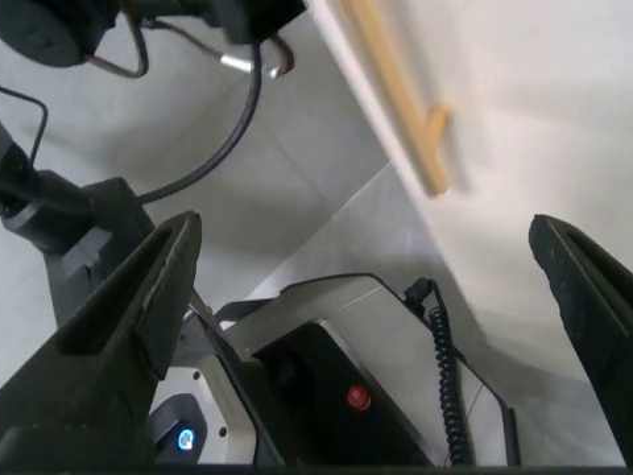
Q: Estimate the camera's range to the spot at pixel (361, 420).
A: 22.8 in
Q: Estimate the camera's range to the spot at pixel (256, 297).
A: 40.6 in
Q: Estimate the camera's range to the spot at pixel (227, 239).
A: 35.8 in
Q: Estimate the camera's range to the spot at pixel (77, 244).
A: 22.8 in
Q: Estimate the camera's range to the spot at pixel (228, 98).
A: 28.5 in
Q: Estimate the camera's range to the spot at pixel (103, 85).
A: 25.0 in
